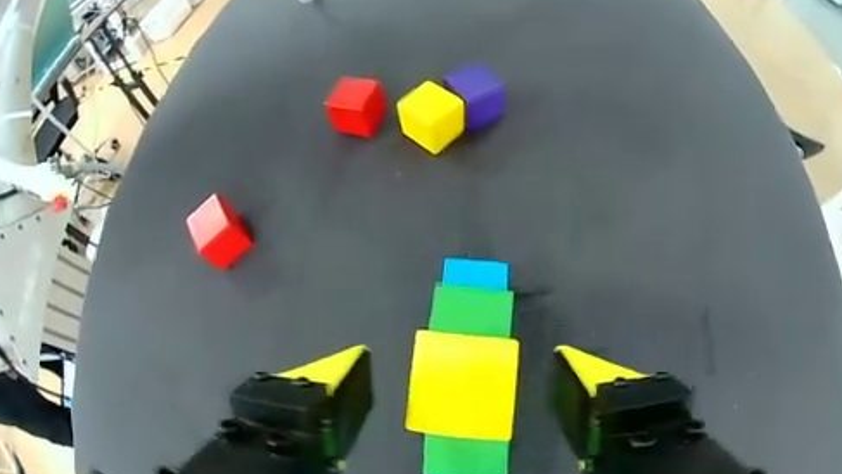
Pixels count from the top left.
Question: Is the breadth of the yellow cube located at 431,111 smaller than 7.6 cm?
Answer: Yep

Question: What distance is the green cube located at 481,312 from the camera at? [centimeters] Digits only.
Answer: 13.5

